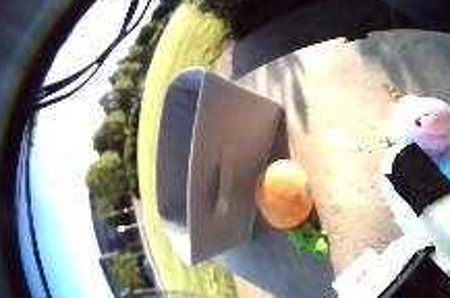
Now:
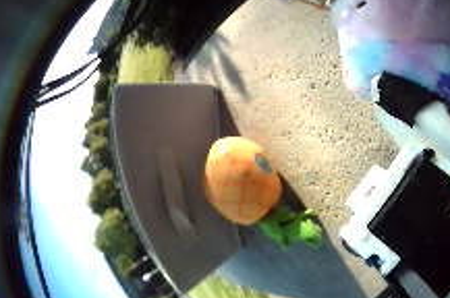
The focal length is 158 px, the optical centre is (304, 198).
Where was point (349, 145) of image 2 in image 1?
[369, 199]
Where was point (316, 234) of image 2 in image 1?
[324, 250]
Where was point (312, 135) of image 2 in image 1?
[345, 182]
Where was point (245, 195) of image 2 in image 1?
[290, 210]
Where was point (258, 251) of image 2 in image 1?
[265, 247]
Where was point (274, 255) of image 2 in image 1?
[278, 253]
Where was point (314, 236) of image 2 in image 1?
[322, 251]
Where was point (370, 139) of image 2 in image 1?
[384, 201]
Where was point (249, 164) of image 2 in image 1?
[301, 190]
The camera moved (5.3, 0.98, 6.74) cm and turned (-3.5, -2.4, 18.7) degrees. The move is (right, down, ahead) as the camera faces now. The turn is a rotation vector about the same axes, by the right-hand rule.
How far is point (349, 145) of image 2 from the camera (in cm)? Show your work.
Same point in image 1: (369, 199)
Lens distortion: small
Without the rotation = (369, 199) rotated by (3.5, 2.4, -18.7) degrees = (372, 167)
Disparity in x = 372 - 349 = 23 px
Pixels from centre = 372 - 304 = 68 px
Depth = (focal length * move right - pixels from centre * move ahead) / disparity = (158 * 5.3 - 68 * 6.74) / 23 = (837.4 - 458.32) / 23 = 379.08 / 23 = 16.5 cm
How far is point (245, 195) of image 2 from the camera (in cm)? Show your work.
Same point in image 1: (290, 210)
Lens distortion: small
Without the rotation = (290, 210) rotated by (3.5, 2.4, -18.7) degrees = (300, 203)
Disparity in x = 300 - 245 = 55 px
Pixels from centre = 300 - 304 = -4 px
Depth = (focal length * move right - pixels from centre * move ahead) / disparity = (158 * 5.3 - (-4) * 6.74) / 55 = (837.4 - (-26.96)) / 55 = 864.36 / 55 = 15.7 cm
